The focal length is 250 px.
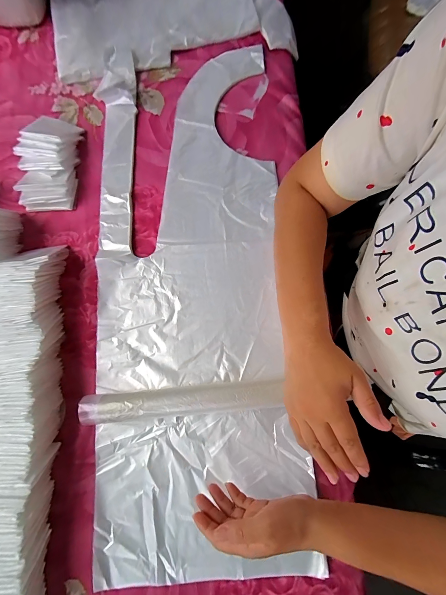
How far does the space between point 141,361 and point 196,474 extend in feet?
0.600

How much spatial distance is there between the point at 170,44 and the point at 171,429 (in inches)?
27.55

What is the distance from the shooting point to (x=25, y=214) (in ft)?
1.654

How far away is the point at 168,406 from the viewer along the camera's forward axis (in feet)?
1.104

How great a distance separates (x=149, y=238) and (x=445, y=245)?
0.405m

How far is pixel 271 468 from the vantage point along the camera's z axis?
0.320 meters

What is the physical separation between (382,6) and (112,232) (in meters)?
1.023

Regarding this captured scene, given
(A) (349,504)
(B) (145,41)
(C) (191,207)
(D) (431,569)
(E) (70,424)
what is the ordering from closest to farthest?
(D) (431,569), (A) (349,504), (E) (70,424), (C) (191,207), (B) (145,41)

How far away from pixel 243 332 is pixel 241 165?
0.297 m

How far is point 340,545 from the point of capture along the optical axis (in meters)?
0.201

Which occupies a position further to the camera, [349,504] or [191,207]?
[191,207]

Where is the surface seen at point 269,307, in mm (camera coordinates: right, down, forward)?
(75, 20, 393)

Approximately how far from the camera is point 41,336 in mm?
387

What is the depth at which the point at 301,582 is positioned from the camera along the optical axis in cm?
27.7

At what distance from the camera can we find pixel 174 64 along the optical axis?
565 millimetres

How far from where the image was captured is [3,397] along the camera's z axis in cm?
35.5

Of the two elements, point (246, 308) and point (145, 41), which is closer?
point (246, 308)

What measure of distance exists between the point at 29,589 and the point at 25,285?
395mm

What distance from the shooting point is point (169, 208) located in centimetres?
46.6

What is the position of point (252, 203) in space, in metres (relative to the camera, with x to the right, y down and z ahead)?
(0.055, -0.155, 0.453)

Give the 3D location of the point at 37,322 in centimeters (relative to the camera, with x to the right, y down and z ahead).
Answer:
(-26.4, 4.2, 39.1)

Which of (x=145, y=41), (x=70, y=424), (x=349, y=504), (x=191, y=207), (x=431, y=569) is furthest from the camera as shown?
(x=145, y=41)

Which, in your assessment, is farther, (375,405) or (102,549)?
(102,549)
